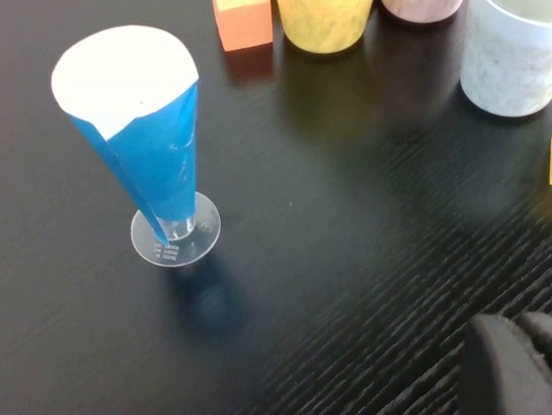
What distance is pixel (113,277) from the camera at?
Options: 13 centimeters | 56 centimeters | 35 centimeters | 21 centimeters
35 centimeters
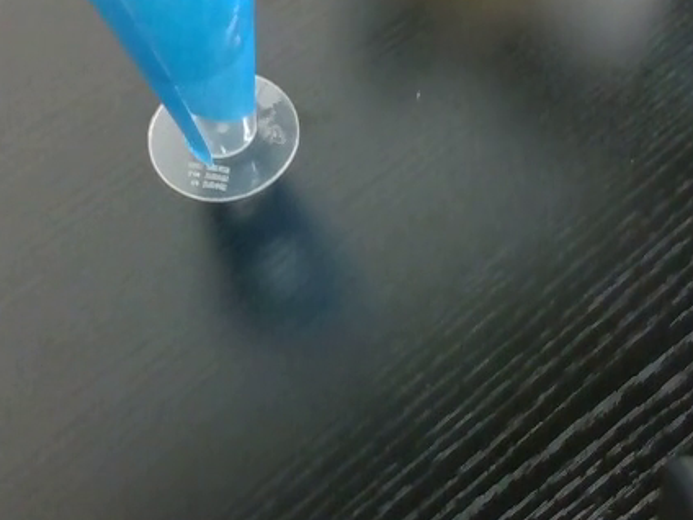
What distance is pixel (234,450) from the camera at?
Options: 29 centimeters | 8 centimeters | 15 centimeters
29 centimeters
